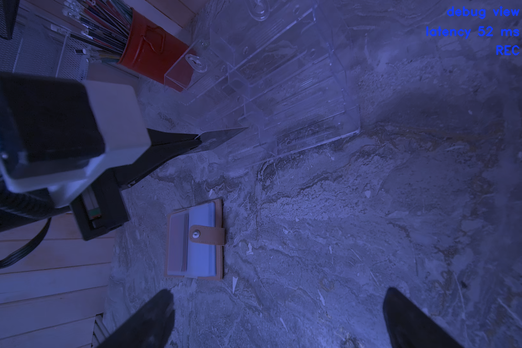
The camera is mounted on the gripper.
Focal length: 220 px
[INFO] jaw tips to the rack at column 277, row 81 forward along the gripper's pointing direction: 24.6cm
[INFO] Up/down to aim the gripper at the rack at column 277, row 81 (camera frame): Up
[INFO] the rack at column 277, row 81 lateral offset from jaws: 0.6cm left
